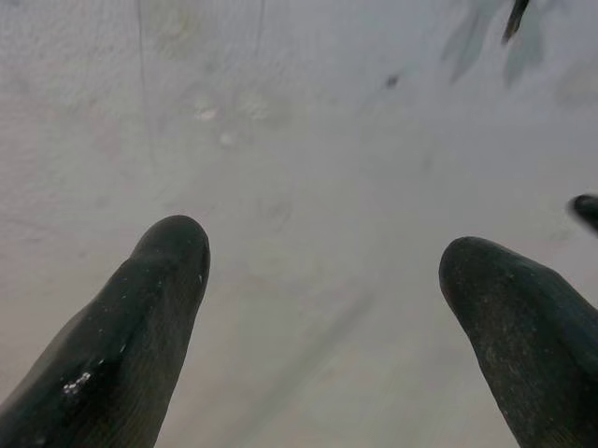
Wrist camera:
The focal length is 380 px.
Of the spot at (x=566, y=353) and the spot at (x=32, y=190), the lower depth value goes to the spot at (x=566, y=353).
In this image, the depth of the spot at (x=19, y=309) is roughly 38.4 centimetres.
The estimated depth of the spot at (x=512, y=395) from the camera is 7.3 centimetres.
From the viewpoint of this photo, the spot at (x=372, y=61) is 27.4 centimetres away.
The segment joining the spot at (x=9, y=303) and the spot at (x=19, y=309) has a length of 1.0 centimetres.
Seen from the camera, of the spot at (x=9, y=303) and the spot at (x=200, y=32) the further one is the spot at (x=9, y=303).
